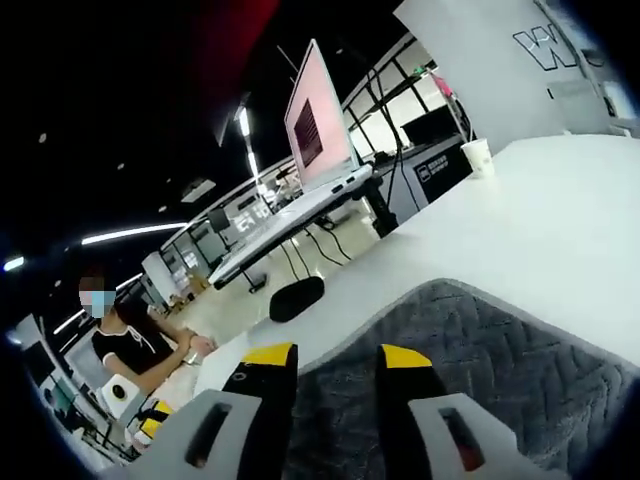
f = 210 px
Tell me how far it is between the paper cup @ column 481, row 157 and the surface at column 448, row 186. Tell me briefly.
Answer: They're about 177.3 centimetres apart.
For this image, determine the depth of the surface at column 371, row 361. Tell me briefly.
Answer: About 15.0 centimetres.
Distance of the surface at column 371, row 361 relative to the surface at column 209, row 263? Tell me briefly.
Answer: It's about 576.5 centimetres.
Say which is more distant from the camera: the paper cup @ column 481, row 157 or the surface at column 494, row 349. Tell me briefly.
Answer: The farther one is the paper cup @ column 481, row 157.
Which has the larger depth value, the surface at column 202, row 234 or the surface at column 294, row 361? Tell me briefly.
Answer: The surface at column 202, row 234 is further.
